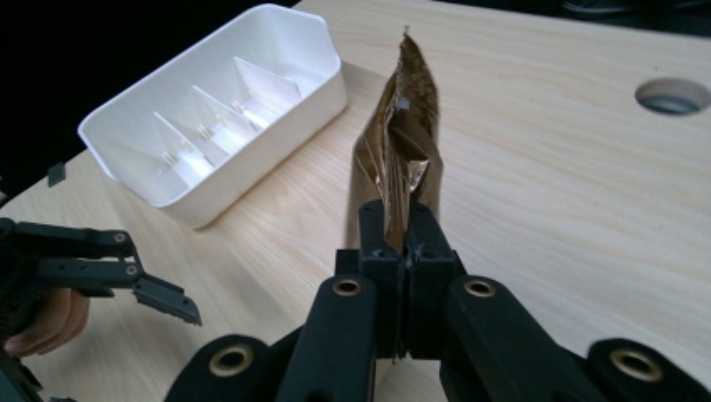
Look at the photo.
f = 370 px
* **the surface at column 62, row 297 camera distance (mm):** 247
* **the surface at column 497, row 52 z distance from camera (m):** 0.394
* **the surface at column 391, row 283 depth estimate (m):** 0.078
